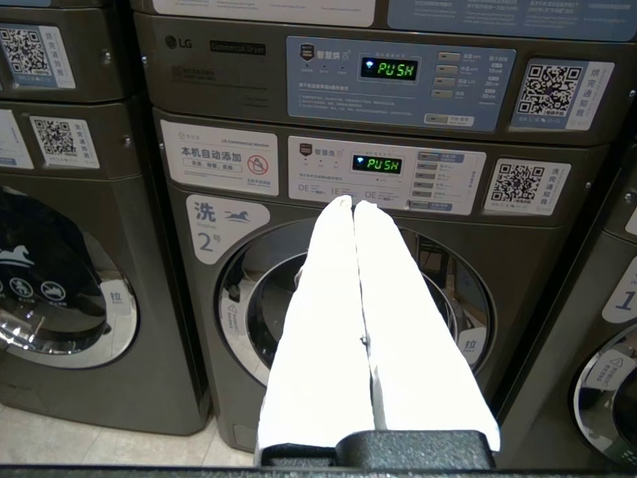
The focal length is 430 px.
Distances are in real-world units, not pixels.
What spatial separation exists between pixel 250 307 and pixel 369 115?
454 millimetres

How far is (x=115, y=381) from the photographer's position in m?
1.101

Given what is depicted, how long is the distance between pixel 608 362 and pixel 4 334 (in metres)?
1.305

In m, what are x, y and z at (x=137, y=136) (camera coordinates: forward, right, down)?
(0.726, -0.302, -0.172)

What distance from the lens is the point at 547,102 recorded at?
0.559 meters

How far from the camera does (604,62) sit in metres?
0.524

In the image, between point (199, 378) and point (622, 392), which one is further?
point (199, 378)

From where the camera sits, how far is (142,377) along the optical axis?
107.9cm

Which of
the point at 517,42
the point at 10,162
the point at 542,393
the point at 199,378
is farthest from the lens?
the point at 199,378

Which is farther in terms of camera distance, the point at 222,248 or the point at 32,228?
the point at 32,228

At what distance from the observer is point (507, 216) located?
66.4cm

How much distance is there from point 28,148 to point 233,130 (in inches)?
14.50

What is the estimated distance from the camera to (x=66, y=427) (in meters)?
1.255

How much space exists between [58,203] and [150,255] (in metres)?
0.184

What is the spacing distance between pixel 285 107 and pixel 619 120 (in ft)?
1.461

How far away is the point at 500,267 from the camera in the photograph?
0.723 meters

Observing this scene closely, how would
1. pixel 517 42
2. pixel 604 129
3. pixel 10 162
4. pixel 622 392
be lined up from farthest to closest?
pixel 622 392, pixel 10 162, pixel 604 129, pixel 517 42

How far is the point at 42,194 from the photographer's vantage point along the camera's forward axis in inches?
30.51

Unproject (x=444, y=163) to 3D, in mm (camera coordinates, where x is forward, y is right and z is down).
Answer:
(618, 177, -106)

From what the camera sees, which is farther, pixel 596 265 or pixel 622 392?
pixel 622 392

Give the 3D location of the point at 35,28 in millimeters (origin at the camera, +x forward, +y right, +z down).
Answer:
(604, -396, -294)

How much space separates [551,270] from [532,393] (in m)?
0.306

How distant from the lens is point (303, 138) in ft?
2.055
